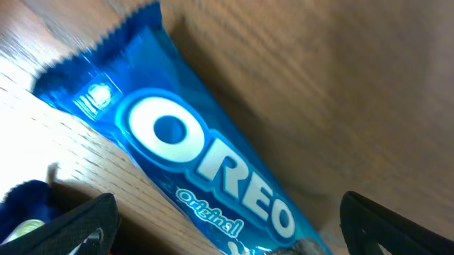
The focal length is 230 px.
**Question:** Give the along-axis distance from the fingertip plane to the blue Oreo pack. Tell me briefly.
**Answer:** Around 6 mm forward.

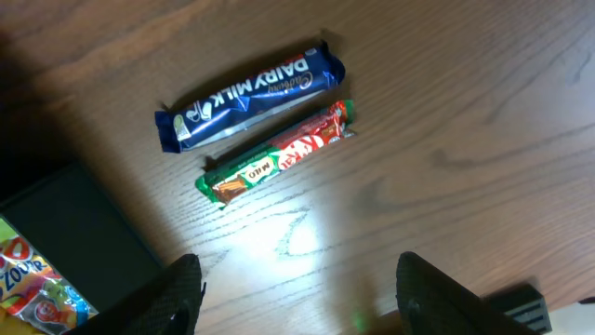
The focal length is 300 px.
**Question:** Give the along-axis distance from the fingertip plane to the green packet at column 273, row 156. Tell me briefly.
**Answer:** Around 145 mm forward.

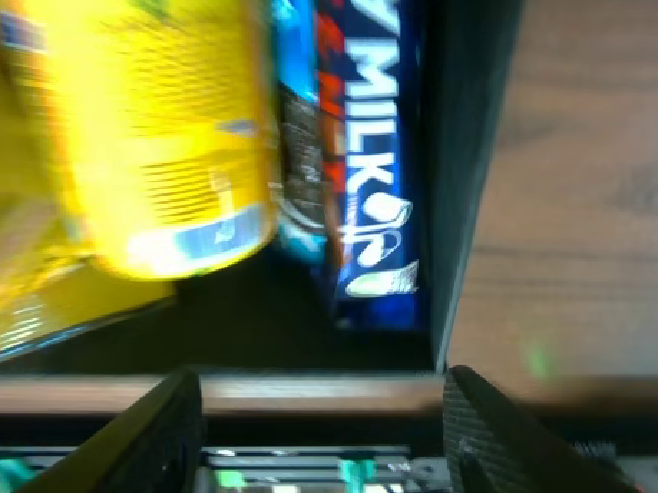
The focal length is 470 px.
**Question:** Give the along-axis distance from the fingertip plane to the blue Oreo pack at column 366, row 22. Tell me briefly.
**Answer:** Around 38 mm forward.

